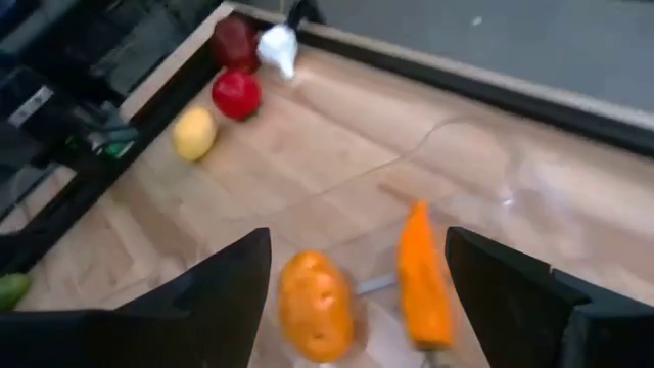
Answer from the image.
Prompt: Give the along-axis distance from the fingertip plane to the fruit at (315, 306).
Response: approximately 12.5 cm

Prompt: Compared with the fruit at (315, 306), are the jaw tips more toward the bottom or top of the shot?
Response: top

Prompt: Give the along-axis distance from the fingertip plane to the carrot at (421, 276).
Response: approximately 13.0 cm

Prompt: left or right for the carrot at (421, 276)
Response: right

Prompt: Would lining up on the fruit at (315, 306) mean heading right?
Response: no

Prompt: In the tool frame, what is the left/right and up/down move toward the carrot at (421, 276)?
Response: 6.1 cm right and 10.7 cm down

